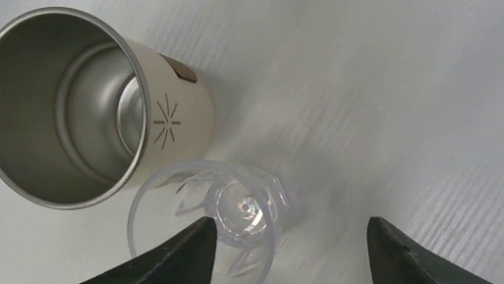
Robot self-check: advance 40 millimeters in gripper direction; still short of the cream cup located at column 74, row 104?
(A) No (B) Yes
Answer: B
How much left-right adjustment before the fingers are lined up with the cream cup located at column 74, row 104?
(A) left 113 millimeters (B) right 113 millimeters
Answer: A
